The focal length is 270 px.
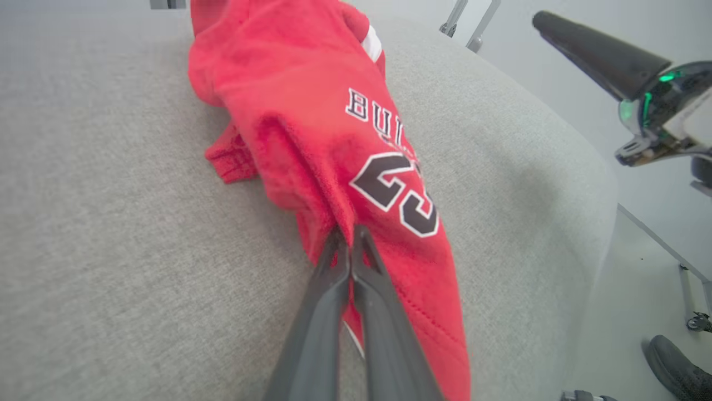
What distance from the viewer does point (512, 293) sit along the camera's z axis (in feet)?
0.61

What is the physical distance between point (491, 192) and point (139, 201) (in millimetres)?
244

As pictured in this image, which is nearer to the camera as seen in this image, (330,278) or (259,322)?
(330,278)

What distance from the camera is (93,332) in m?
0.10

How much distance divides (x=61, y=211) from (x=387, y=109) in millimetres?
151

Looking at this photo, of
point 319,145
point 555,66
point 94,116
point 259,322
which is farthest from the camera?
point 555,66

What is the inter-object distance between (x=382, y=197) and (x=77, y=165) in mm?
149

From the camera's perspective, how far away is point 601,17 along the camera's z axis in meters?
0.73

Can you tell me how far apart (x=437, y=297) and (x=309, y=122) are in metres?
0.08

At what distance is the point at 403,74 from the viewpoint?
313 millimetres

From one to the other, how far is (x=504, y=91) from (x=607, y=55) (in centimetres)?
27.5

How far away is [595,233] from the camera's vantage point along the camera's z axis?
272mm

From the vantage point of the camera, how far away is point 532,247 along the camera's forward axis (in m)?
0.22

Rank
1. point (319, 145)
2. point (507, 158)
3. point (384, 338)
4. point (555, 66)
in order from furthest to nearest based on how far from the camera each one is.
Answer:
point (555, 66)
point (507, 158)
point (319, 145)
point (384, 338)

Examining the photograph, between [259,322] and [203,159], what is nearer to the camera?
[259,322]

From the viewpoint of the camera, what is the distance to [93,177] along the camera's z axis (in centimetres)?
12.6

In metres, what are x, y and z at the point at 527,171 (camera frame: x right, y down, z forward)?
(0.177, -0.044, 0.280)

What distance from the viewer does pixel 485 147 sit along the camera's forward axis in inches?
10.78

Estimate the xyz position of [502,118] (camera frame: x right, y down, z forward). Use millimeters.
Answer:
(180, -118, 335)

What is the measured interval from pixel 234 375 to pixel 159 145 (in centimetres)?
12.6

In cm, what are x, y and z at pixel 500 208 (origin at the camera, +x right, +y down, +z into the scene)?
(12.1, -0.4, 22.8)

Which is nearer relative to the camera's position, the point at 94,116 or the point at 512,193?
the point at 94,116

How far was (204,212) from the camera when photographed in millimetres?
135
